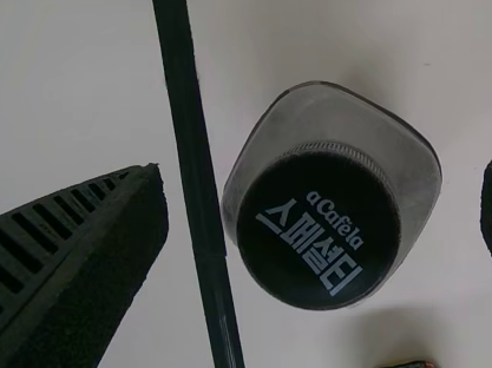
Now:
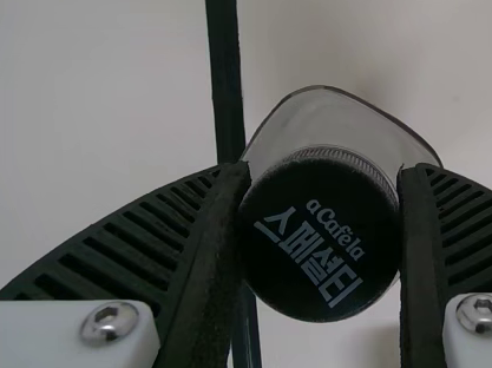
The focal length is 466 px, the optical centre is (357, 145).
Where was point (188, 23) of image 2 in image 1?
[133, 6]
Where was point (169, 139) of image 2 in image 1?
[125, 133]
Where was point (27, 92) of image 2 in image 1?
out of view
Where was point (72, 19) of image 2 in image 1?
[8, 11]
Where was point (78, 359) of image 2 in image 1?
out of view
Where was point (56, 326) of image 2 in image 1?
out of view
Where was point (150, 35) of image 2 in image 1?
[94, 23]
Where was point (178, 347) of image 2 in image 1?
on the gripper
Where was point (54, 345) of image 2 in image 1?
out of view
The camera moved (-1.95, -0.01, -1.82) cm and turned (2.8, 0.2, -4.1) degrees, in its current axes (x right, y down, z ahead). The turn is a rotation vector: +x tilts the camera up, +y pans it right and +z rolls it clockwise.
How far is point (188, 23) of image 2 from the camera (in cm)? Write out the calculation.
In image 1: (133, 6)
Lens distortion: small
Corrected for the turn = (133, 6) rotated by (-2.8, -0.2, 4.1) degrees = (144, 15)
Disparity in x = 144 − 188 = -44 px
Pixels from centre = 144 − 357 = -213 px
Depth = (focal length × move right − pixels from centre × move ahead) / disparity = (466 × (-1.95) − (-213) × (-1.82)) / (-44) = (-908.7 − 387.66) / (-44) = -1296.36 / (-44) = 29.5 cm
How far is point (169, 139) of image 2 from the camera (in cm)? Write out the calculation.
In image 1: (125, 133)
Lens distortion: small
Corrected for the turn = (125, 133) rotated by (-2.8, -0.2, 4.1) degrees = (124, 139)
Disparity in x = 124 − 169 = -45 px
Pixels from centre = 124 − 357 = -233 px
Depth = (focal length × move right − pixels from centre × move ahead) / disparity = (466 × (-1.95) − (-233) × (-1.82)) / (-45) = (-908.7 − 424.06) / (-45) = -1332.76 / (-45) = 29.6 cm
